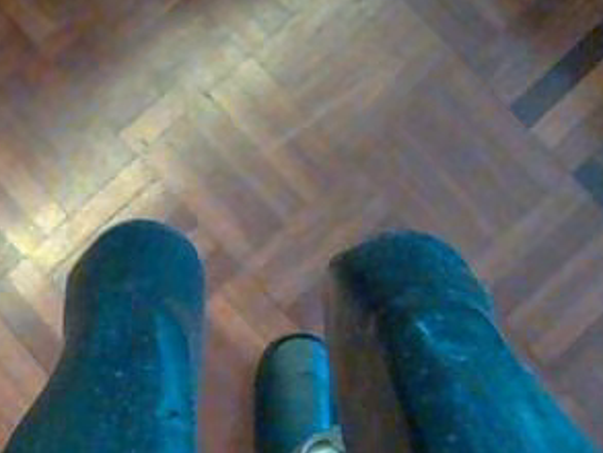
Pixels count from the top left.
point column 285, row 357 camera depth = 640 mm
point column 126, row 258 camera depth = 86 mm
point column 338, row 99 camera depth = 676 mm
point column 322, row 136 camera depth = 672 mm
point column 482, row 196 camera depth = 678 mm
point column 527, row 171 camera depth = 682 mm
